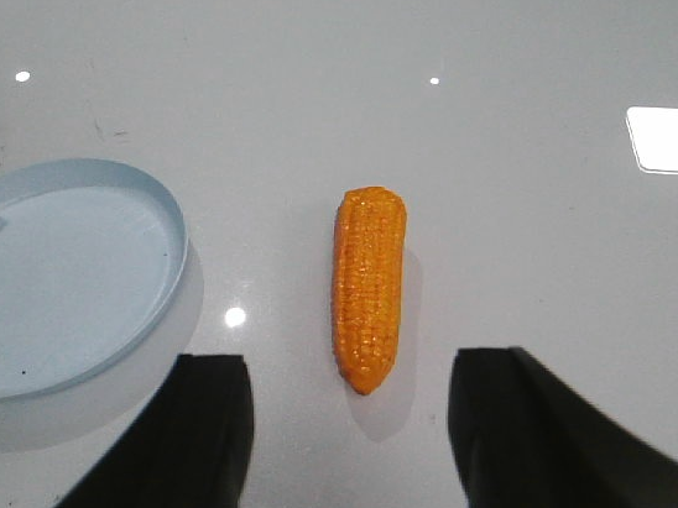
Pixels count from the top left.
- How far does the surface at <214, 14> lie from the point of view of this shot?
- 0.590m
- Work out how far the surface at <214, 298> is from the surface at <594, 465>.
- 0.333m
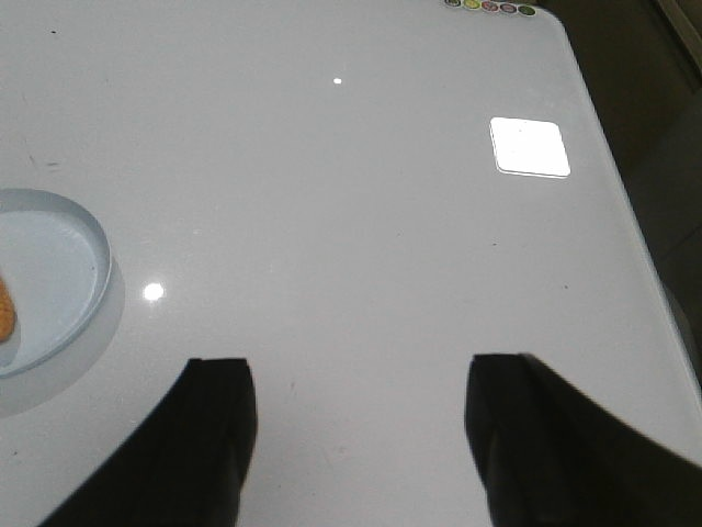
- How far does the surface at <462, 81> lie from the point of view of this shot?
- 0.690m
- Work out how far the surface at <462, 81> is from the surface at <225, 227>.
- 0.369m
